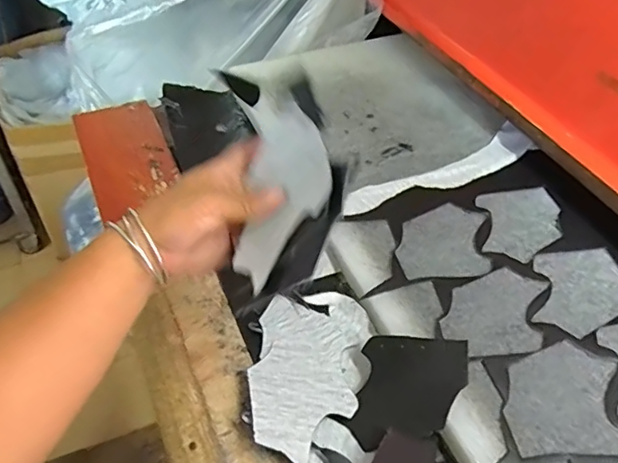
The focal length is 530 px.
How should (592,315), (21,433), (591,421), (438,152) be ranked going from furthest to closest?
1. (438,152)
2. (592,315)
3. (591,421)
4. (21,433)

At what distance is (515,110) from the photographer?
698 millimetres

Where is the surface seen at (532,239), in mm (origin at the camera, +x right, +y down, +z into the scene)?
(263, 9, 625)

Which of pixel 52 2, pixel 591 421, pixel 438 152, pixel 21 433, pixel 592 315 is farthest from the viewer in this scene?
pixel 52 2

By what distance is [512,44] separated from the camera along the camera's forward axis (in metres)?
0.701

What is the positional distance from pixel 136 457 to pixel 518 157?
113.8 cm

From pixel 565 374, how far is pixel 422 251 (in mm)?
192

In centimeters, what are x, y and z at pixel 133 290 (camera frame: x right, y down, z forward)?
(-12.8, 4.3, 39.2)

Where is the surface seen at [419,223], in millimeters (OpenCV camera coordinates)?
(133, -10, 643)

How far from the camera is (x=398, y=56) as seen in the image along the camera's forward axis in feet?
2.965

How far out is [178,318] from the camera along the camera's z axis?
563 millimetres

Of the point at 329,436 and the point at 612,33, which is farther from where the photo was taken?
the point at 612,33

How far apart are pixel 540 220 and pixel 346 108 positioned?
31.0 centimetres

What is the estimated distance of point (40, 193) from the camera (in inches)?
62.53

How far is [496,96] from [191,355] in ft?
1.699

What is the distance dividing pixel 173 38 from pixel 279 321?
618 mm

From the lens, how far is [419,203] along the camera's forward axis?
0.664m

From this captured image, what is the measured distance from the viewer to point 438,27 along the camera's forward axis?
785mm

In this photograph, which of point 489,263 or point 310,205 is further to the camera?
point 489,263

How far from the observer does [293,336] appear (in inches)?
22.01

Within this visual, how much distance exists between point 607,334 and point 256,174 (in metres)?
0.399

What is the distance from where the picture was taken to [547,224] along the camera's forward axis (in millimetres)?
641

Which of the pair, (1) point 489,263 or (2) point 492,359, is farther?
(1) point 489,263
